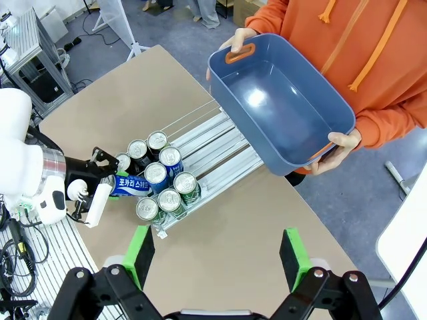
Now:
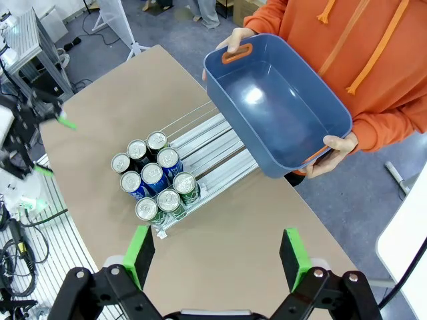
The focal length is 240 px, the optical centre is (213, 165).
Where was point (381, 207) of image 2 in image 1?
[382, 207]
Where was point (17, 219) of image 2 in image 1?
[17, 219]
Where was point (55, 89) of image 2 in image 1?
[55, 88]
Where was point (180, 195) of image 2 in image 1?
[181, 194]
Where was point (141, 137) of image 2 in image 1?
[142, 137]
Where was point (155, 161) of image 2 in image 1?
[156, 160]
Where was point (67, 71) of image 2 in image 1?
[67, 71]
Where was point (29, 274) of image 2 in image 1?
[28, 274]
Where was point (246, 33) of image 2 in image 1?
[249, 33]
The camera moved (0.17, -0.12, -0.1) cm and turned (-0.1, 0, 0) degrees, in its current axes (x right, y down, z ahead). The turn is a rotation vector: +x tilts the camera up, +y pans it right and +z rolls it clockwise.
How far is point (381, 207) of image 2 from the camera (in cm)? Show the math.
In image 1: (382, 207)
Lens distortion: too large to triangulate
Estimated depth ≈ 151.7 cm
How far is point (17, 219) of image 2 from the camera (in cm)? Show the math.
In image 1: (17, 219)
Lens distortion: too large to triangulate
Estimated depth ≈ 72.4 cm
